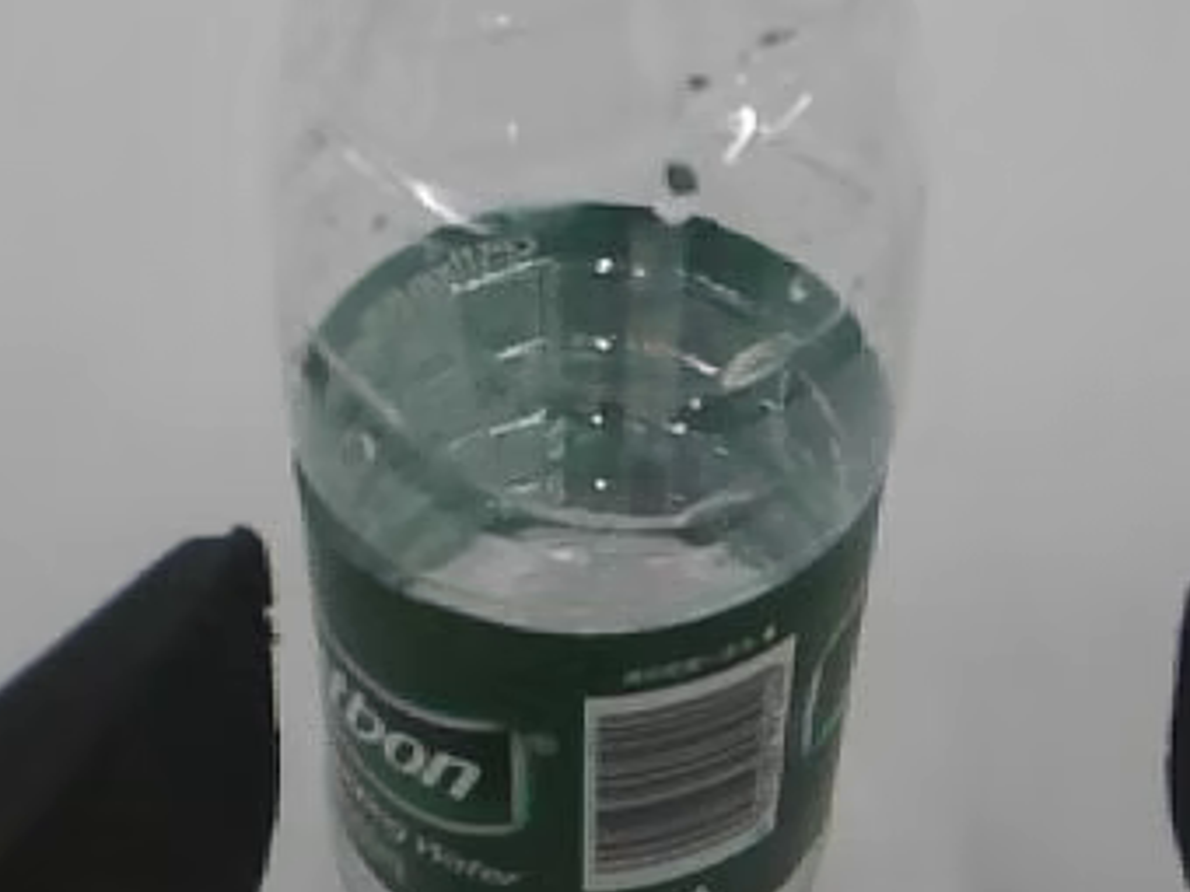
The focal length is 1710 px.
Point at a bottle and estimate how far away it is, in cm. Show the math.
Location: (600, 155)
Endpoints: (281, 251), (918, 251)
Span in the image = 918 - 281 = 637 px
True span ≈ 11.7 cm
Distance from the camera = focal length × true span / span in the image = 1710 × 11.7 / 637 = 31.4 cm
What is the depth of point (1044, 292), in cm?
31.3
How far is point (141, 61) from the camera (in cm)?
35.9
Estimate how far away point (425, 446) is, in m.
0.14
